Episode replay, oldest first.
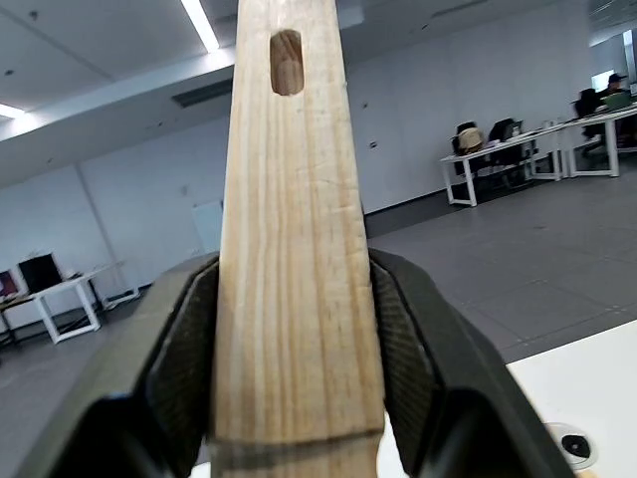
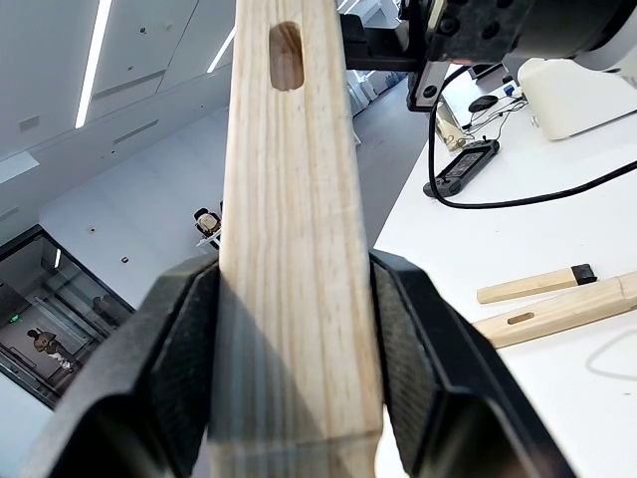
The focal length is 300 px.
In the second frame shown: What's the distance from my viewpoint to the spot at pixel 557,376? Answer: I'd say 33.1 centimetres.
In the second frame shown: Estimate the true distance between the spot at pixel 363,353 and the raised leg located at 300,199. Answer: roughly 4.6 centimetres
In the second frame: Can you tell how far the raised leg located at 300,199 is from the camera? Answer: Its depth is about 9.0 centimetres.
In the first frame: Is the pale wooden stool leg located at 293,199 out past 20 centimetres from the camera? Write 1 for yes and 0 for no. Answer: 0
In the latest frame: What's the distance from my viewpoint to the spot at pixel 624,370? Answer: Roughly 29.4 centimetres.
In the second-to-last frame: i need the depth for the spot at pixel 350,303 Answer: The depth is 7.6 centimetres.
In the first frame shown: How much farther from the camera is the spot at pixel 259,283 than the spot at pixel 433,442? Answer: About 2.3 centimetres.
